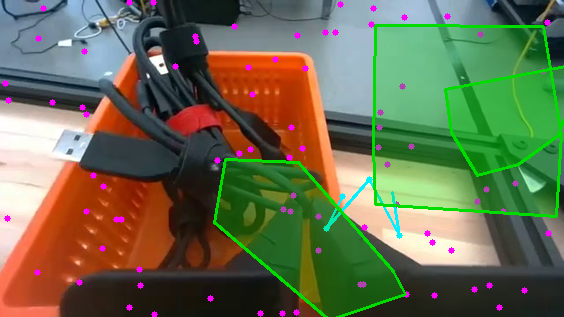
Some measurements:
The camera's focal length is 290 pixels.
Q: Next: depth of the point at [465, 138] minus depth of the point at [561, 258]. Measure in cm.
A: The point at [465, 138] is farther by 5.8 cm.
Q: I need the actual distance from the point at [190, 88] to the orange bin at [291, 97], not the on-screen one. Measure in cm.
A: 6.8 cm or so.
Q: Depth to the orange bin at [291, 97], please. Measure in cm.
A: It's 19.3 cm away.
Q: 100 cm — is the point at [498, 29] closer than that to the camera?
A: No
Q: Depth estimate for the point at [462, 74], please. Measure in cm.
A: Estimated at 187.9 cm.
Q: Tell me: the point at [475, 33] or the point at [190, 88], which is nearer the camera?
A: The point at [190, 88] is nearer.
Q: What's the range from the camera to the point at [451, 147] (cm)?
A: The point at [451, 147] sits about 20.9 cm away.
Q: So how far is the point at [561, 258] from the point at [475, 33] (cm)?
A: 273.4 cm
